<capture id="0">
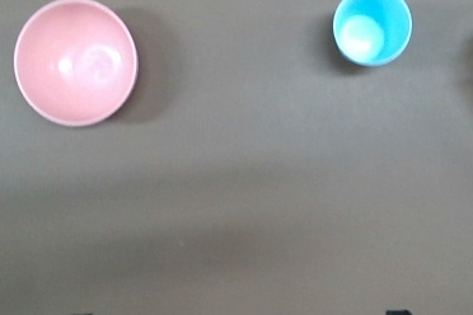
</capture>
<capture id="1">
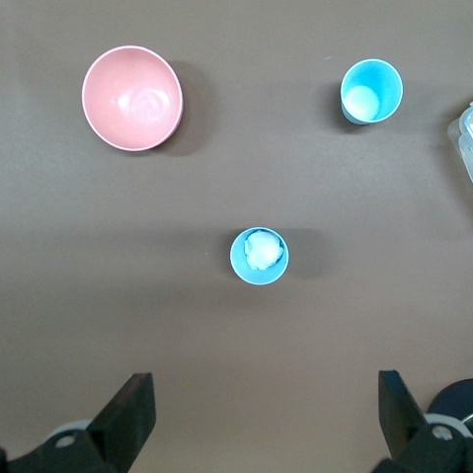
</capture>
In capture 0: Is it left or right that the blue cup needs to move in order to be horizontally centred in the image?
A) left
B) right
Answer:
A
